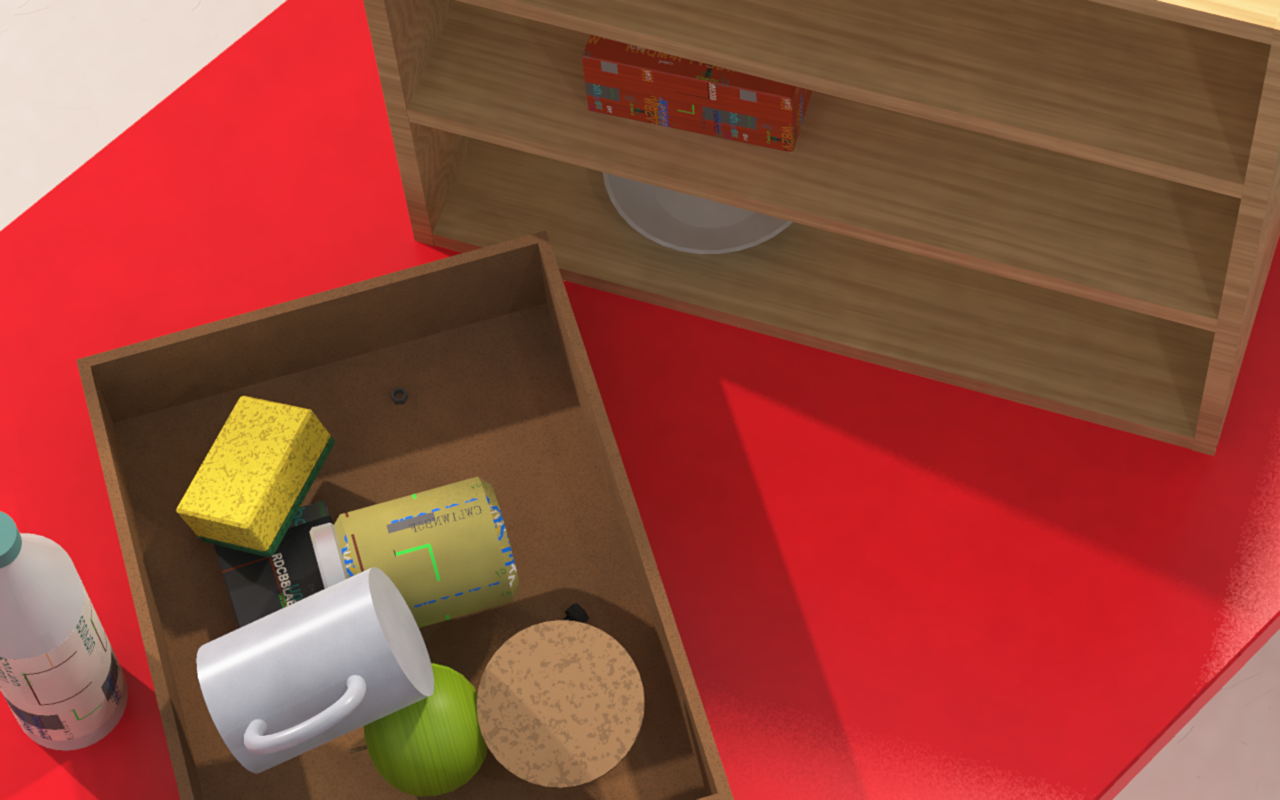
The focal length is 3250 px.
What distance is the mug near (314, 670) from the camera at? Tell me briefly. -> Approximately 5.9 ft.
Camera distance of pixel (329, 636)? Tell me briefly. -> Looks like 5.9 ft.
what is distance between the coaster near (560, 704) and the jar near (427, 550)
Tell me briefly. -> I get 0.4 ft.
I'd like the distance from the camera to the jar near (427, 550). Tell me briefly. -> Its depth is about 6.2 ft.
